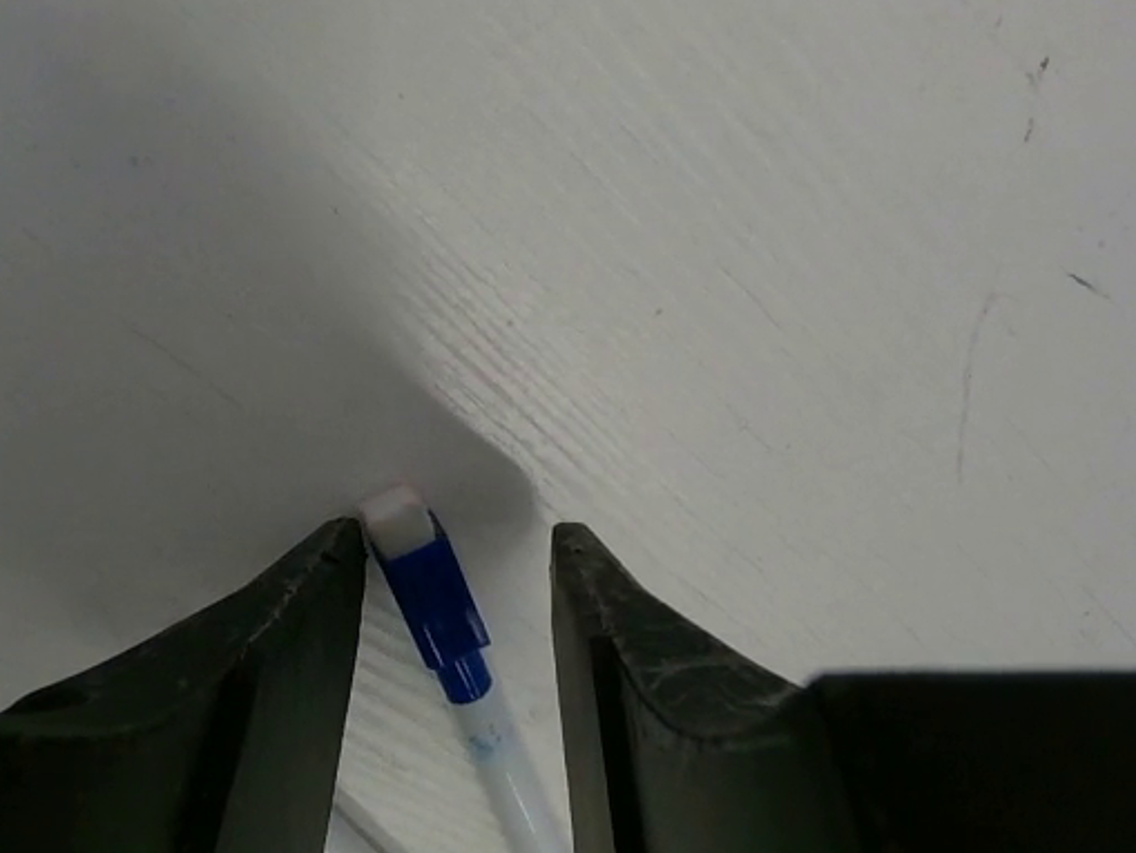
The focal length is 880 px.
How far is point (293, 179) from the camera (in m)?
0.132
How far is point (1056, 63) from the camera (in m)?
0.163
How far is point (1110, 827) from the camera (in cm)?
3.1
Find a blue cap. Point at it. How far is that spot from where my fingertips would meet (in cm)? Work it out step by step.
Where the fingertips would meet: at (454, 540), depth ~ 14.9 cm
Blue cap: at (429, 590), depth ~ 14.8 cm
Forward = object depth - fingertip depth = 14.8 - 14.9 = -0.1 cm
Right of the fingertips ~ -0.4 cm
Down from the fingertips ~ 0.8 cm
Distance = sqrt(forward**2 + right**2 + down**2) = sqrt((-0.1)**2 + (-0.4)**2 + 0.8**2) = 0.9 cm
